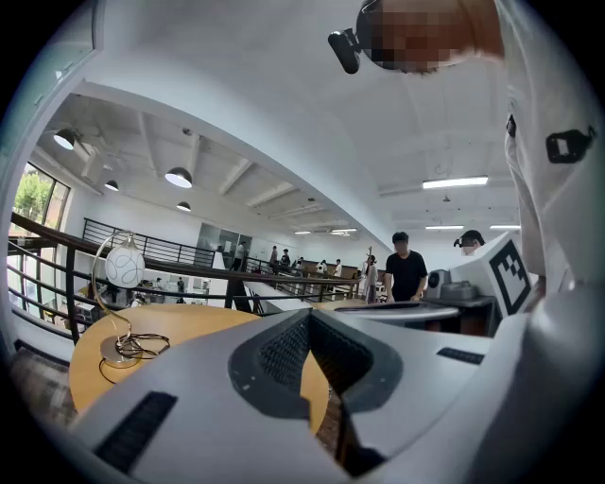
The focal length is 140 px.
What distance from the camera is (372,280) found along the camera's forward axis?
8.181 feet

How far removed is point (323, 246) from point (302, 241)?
97.8 centimetres

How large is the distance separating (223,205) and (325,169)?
5.08 meters

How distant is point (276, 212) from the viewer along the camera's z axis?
6119 mm

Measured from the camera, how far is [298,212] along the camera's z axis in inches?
215.07

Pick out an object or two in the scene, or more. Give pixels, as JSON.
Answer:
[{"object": "table", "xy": [180, 325]}]

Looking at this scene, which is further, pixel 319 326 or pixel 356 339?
pixel 319 326

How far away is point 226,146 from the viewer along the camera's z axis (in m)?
1.15

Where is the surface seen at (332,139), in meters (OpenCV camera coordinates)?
(0.480, -1.763, 2.114)

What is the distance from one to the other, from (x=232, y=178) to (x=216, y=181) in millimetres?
870

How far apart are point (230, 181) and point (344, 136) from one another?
3.97 meters

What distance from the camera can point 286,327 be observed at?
79mm

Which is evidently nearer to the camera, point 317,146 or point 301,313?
point 301,313

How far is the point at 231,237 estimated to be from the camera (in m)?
5.80

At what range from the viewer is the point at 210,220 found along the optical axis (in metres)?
5.06

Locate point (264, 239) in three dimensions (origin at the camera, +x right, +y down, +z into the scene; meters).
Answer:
(-1.781, -0.111, 6.219)

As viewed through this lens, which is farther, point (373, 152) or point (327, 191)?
point (373, 152)

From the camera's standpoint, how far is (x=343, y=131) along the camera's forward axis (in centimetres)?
207.7
